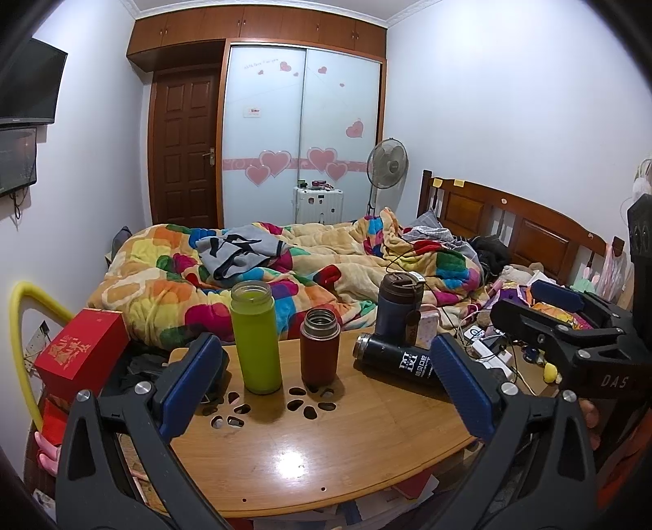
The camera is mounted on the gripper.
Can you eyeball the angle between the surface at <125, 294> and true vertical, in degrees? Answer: 76
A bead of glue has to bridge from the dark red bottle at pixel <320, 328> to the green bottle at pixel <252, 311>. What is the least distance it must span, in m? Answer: 0.033
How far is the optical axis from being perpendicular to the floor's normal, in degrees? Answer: 22
